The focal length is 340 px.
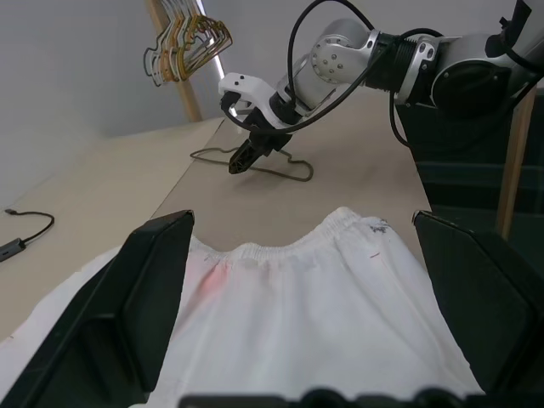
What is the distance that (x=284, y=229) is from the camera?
40.2 cm

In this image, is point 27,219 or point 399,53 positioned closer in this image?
point 399,53

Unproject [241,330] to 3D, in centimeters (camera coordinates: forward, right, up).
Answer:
(28.0, -2.5, -10.4)

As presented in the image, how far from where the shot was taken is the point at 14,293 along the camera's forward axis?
1.402 ft

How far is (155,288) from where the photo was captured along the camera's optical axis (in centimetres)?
7.2

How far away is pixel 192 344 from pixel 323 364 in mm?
108

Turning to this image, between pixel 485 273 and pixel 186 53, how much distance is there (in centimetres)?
79.0

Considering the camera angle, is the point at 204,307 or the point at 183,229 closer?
the point at 183,229

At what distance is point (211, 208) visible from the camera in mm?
480

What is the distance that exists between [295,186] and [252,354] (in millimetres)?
262

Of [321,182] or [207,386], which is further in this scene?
[321,182]

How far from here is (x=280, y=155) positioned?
1.848ft

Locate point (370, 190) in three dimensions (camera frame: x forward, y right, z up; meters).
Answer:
(0.423, 0.125, 0.021)

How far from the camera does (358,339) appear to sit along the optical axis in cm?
25.8

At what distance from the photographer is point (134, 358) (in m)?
0.065

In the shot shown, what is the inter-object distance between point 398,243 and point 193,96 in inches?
27.90

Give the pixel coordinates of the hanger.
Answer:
(289, 175)

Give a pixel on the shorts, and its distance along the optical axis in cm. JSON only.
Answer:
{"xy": [297, 314], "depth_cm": 28.7}

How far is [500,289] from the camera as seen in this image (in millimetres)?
67
